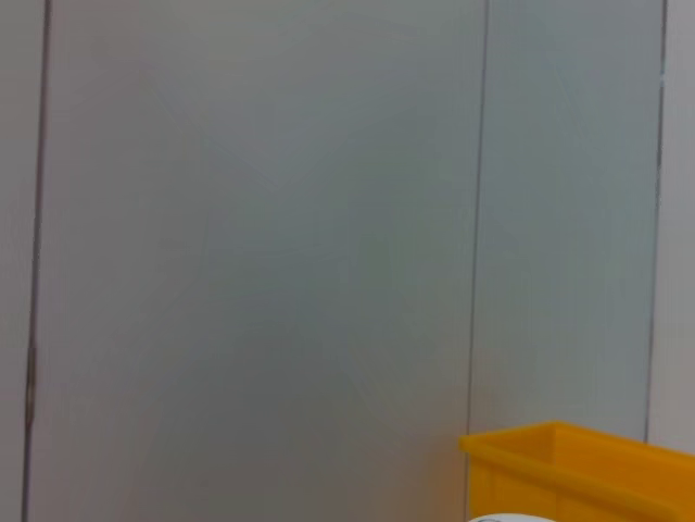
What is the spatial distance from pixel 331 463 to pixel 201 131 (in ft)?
0.908

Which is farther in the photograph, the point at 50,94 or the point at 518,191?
the point at 518,191

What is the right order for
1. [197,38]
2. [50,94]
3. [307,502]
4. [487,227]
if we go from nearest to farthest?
[50,94], [197,38], [307,502], [487,227]

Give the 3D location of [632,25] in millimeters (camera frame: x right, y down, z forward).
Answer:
(367, -300, 840)

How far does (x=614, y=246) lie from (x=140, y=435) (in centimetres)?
63.6

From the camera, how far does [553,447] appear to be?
644 millimetres

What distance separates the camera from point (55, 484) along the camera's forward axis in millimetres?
396

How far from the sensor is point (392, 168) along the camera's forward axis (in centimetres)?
56.4

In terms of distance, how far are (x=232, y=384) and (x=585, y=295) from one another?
1.604ft

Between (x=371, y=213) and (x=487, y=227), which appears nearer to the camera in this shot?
(x=371, y=213)

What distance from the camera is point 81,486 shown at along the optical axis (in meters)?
0.406

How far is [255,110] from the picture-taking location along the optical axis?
47.6 centimetres

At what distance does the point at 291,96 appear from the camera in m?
0.496

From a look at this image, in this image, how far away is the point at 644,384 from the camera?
91.3 centimetres

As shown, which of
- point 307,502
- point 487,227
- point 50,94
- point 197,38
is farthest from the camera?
point 487,227

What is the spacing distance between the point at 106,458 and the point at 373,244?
25.9cm

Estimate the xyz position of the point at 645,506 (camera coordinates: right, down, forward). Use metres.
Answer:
(0.203, 0.162, 0.445)

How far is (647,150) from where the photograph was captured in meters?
0.890

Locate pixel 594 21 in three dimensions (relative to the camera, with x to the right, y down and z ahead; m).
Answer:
(0.294, -0.281, 0.775)

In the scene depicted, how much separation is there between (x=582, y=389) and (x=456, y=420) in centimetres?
24.1

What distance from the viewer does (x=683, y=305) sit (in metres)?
0.899

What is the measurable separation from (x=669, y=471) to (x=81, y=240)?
0.497m

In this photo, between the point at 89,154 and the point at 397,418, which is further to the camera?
the point at 397,418
